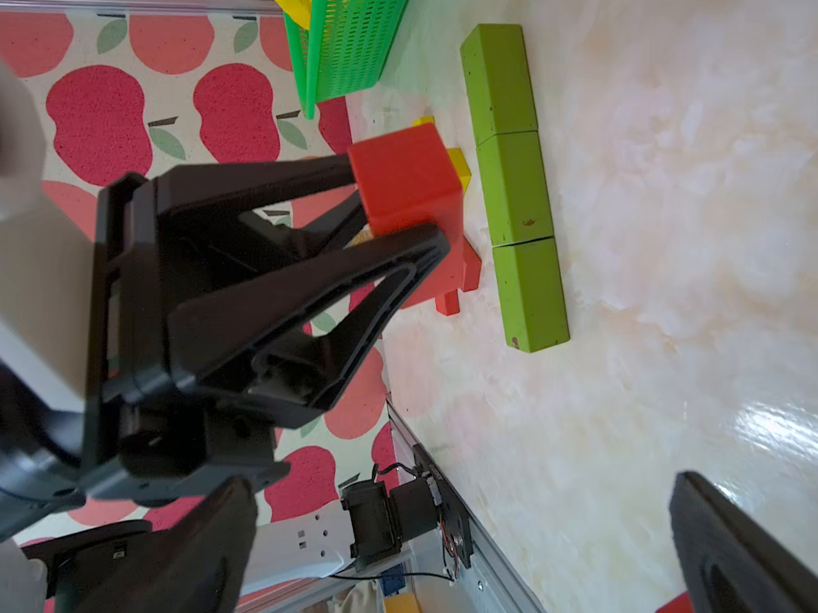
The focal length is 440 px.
Measured along the approach axis, the fingertips are short of the held red block at column 405, row 180 by seven centimetres.
Getting the TCP in line with the held red block at column 405, row 180 takes two centimetres to the left and five centimetres up.
